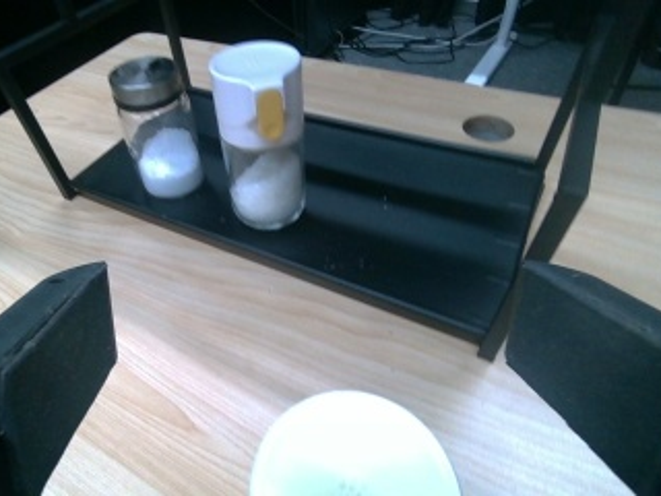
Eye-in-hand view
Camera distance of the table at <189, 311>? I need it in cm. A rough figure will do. ~33 cm
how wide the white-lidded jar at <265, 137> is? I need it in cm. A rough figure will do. ~5 cm
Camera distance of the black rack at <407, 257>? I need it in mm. ~331 mm
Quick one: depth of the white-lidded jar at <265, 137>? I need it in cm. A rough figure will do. ~28 cm
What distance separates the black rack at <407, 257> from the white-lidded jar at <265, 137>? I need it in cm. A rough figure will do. ~14 cm
